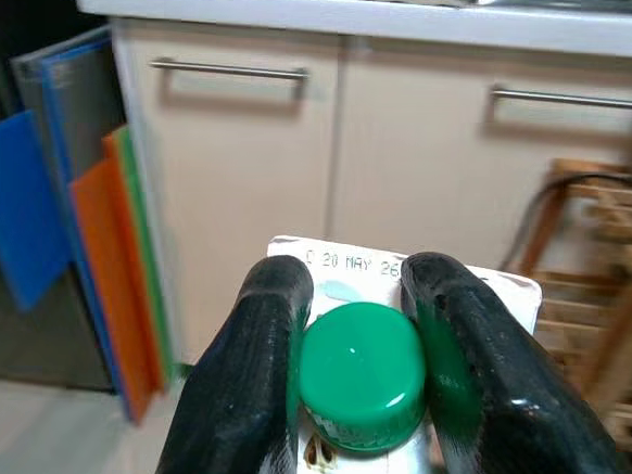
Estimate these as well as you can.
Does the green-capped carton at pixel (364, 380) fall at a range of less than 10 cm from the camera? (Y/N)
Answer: Y
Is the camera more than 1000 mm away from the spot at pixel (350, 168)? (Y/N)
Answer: N
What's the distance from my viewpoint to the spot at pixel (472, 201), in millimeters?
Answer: The spot at pixel (472, 201) sits about 612 mm away.
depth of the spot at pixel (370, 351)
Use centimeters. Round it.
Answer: 8 cm, roughly.
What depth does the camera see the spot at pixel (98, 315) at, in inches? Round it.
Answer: Estimated at 28 in.
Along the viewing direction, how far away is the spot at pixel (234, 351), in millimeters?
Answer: 64 mm.
